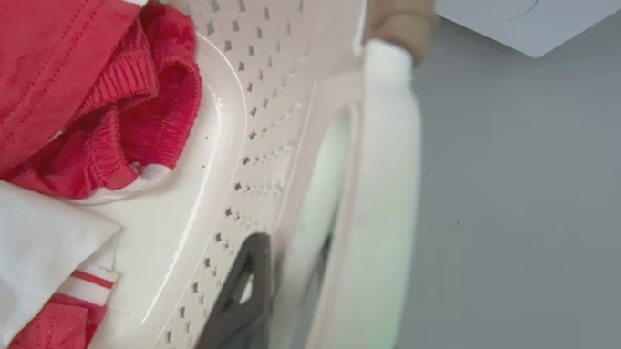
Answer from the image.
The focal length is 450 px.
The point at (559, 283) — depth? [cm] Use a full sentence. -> The point at (559, 283) is at a depth of 44.1 cm.
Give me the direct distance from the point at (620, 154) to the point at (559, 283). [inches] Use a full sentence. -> The direct distance between the point at (620, 154) and the point at (559, 283) works out to 6.0 in.
